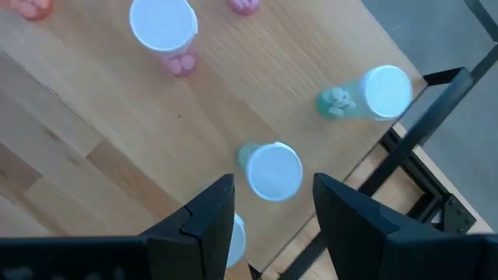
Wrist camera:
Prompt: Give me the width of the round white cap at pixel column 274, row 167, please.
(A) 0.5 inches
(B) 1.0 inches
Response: B

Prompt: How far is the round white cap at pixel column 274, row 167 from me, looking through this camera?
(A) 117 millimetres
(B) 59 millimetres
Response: A

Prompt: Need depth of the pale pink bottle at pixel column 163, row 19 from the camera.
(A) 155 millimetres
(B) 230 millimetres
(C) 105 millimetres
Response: C

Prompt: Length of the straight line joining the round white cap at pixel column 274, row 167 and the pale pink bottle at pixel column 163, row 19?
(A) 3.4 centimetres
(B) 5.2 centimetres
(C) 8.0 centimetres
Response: C

